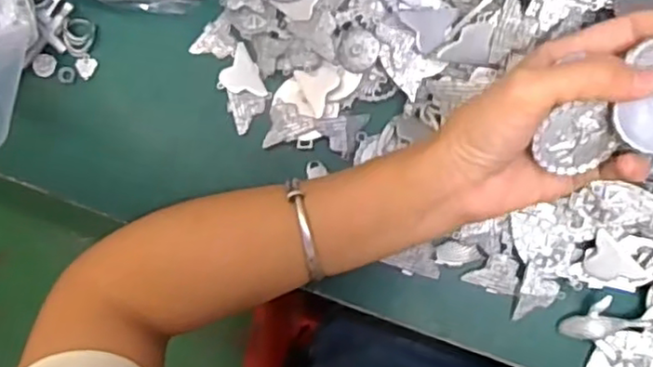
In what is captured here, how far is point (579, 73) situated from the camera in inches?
11.57

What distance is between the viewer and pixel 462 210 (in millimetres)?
335

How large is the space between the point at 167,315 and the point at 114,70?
172 mm

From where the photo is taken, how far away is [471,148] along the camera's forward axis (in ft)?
1.04

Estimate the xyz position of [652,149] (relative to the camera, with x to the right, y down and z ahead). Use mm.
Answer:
(138, -13, 306)

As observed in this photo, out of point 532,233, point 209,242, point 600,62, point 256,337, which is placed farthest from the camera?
point 256,337

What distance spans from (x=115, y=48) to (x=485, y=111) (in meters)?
0.23

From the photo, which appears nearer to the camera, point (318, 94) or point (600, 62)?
point (600, 62)

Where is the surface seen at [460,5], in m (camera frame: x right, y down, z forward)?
(0.071, -0.098, 0.381)

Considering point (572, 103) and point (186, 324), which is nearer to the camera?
point (572, 103)

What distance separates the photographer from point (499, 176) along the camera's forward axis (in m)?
0.33

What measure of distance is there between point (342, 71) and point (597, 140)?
0.468ft

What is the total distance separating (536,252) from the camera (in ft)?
1.27

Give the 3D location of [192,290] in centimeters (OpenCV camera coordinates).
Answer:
(-7.3, 5.8, 33.7)

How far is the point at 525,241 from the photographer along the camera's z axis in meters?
0.39

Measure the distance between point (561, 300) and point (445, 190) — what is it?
4.67 inches

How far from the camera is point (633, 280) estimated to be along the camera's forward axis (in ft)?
1.27

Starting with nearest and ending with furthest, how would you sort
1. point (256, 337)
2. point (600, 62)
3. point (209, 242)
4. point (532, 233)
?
point (600, 62), point (209, 242), point (532, 233), point (256, 337)

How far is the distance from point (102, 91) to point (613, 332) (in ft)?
1.12

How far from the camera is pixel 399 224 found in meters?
0.34

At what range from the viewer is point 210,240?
0.34m

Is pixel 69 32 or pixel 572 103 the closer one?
pixel 572 103

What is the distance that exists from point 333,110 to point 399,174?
0.08 meters
